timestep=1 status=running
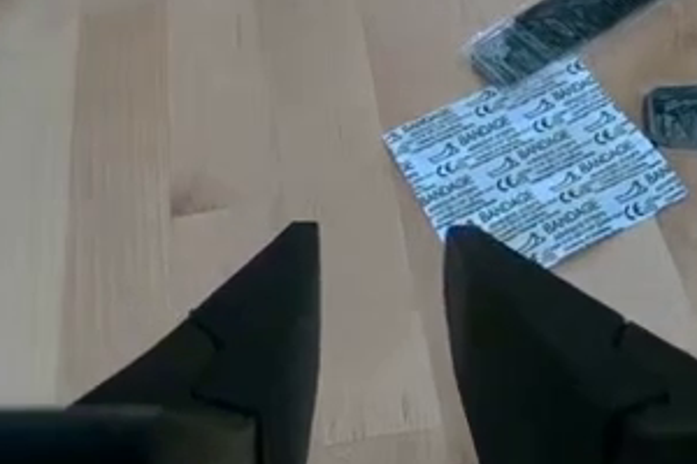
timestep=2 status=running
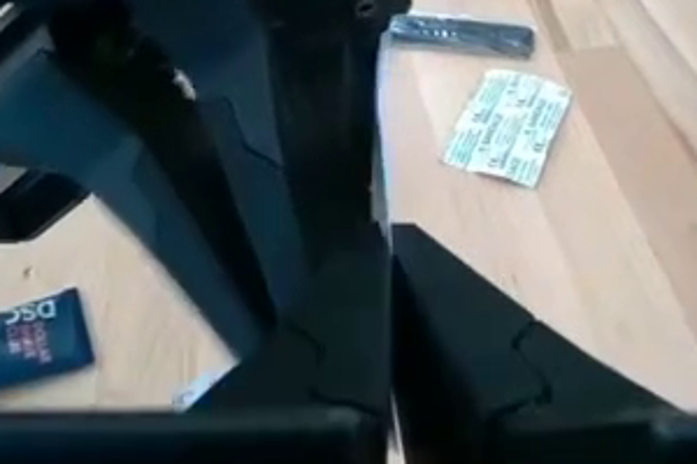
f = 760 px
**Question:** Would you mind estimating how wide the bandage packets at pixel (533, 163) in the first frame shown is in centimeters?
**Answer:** 9.1 cm

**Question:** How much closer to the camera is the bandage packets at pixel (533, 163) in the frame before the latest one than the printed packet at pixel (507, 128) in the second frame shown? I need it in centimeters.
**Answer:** 14.9 cm

